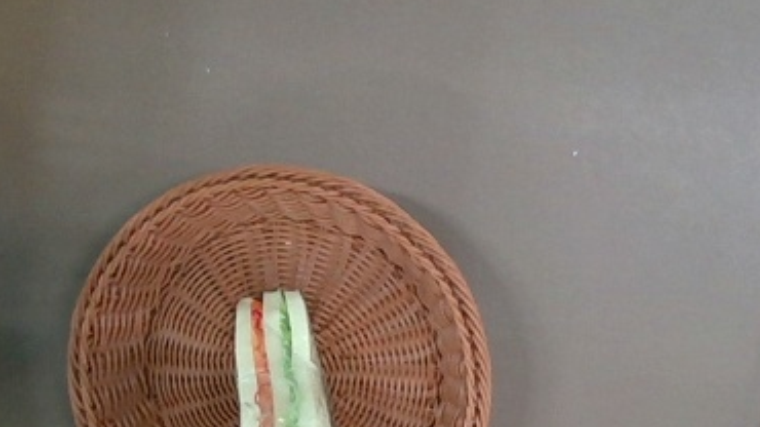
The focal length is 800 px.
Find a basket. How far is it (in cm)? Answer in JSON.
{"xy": [142, 391], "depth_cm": 58.9}
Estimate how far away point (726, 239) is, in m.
0.561
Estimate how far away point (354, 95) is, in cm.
56.1
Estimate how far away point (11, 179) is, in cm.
58.5
